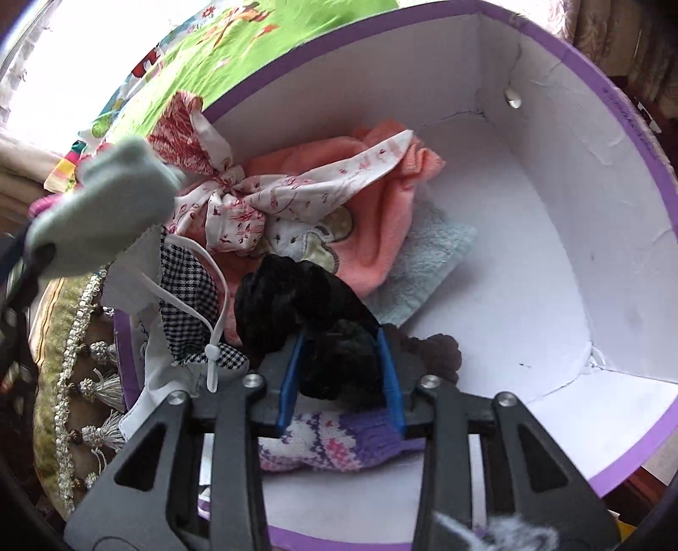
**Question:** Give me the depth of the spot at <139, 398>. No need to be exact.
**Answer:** Its depth is about 12 cm.

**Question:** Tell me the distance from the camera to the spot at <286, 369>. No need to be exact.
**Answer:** Close to 8 cm.

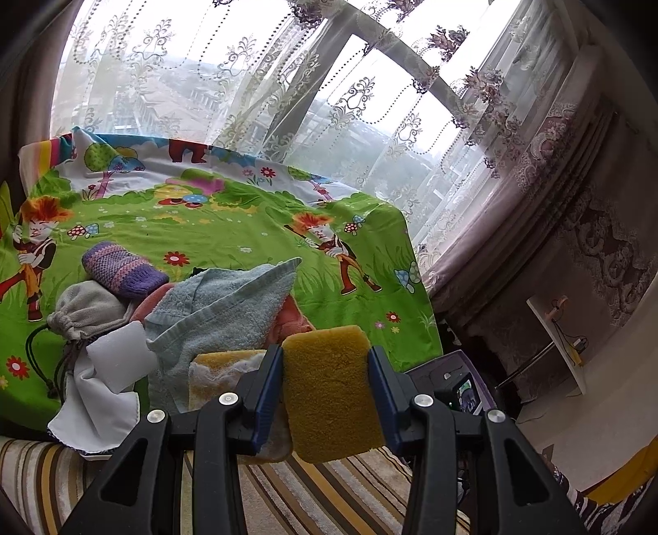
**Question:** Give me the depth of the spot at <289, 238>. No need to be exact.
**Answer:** Its depth is about 52 cm.

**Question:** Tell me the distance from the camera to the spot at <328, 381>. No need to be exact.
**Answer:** Close to 11 cm.

